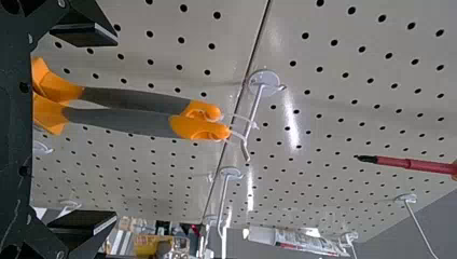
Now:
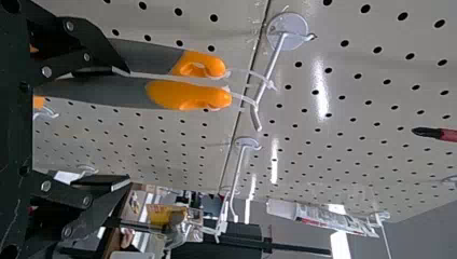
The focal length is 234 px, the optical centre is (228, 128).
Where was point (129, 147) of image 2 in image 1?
[119, 179]
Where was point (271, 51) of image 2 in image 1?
[252, 98]
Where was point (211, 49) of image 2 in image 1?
[204, 94]
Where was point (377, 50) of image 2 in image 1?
[331, 97]
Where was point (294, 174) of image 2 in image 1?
[272, 200]
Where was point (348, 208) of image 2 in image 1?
[322, 231]
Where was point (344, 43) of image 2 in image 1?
[307, 92]
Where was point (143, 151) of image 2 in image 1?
[132, 183]
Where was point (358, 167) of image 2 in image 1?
[326, 191]
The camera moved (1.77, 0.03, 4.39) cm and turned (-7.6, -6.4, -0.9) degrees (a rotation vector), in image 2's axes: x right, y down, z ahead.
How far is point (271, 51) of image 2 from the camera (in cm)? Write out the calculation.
In image 1: (252, 98)
Lens distortion: small
Corrected for the turn = (252, 98) rotated by (7.6, 6.4, 0.9) degrees = (281, 65)
Disparity in y = 65 − 51 = 14 px
Pixels from centre = 65 − 128 = -63 px
Depth = (focal length × move down − pixels from centre × move ahead) / disparity = (234 × 0.03 − (-63) × 4.39) / 14 = (7.02 − (-276.57)) / 14 = 283.59 / 14 = 20.3 cm
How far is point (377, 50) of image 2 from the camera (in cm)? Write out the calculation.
In image 1: (331, 97)
Lens distortion: small
Corrected for the turn = (331, 97) rotated by (7.6, 6.4, 0.9) degrees = (368, 64)
Disparity in y = 64 − 50 = 14 px
Pixels from centre = 64 − 128 = -64 px
Depth = (focal length × move down − pixels from centre × move ahead) / disparity = (234 × 0.03 − (-64) × 4.39) / 14 = (7.02 − (-280.96)) / 14 = 287.98 / 14 = 20.6 cm
